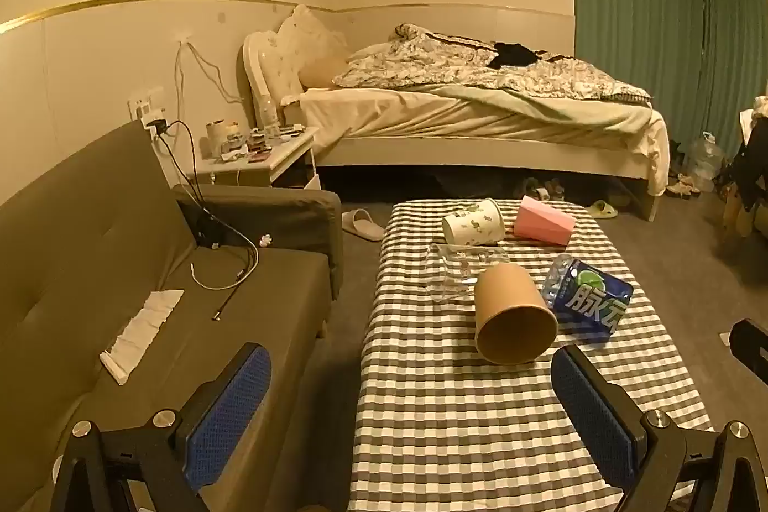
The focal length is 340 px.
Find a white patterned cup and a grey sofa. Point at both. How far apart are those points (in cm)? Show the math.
White patterned cup: at (474, 223), depth ~ 49.8 cm
Grey sofa: at (119, 286), depth ~ 62.6 cm
Difference in the image plane ~ 84.3 cm
Depth difference = 62.6 - 49.8 = 12.8 cm
Total distance = sqrt(difference in the image plane**2 + depth difference**2) = sqrt(84.3**2 + 12.8**2) = 85.3 cm
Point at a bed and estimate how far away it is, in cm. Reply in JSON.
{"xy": [479, 115], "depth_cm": 141.8}
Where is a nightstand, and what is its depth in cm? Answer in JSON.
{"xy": [277, 163], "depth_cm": 108.9}
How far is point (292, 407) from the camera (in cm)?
63.1
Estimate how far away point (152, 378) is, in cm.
52.5
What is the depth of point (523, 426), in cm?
28.5
